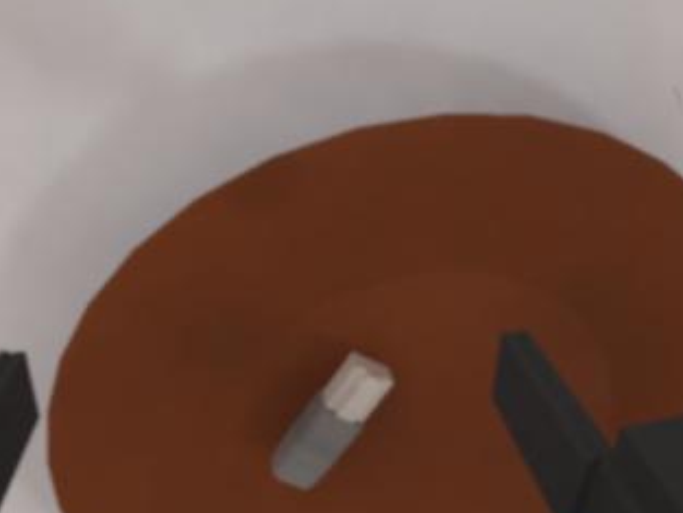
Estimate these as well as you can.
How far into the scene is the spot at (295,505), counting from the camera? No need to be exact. The depth is 20 cm.
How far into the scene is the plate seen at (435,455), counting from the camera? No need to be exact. The depth is 20 cm.
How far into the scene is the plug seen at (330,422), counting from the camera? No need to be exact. The depth is 17 cm.
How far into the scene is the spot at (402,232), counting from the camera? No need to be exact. The depth is 16 cm.
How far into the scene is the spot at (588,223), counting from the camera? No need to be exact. The depth is 16 cm.
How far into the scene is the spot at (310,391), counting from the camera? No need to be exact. The depth is 18 cm.
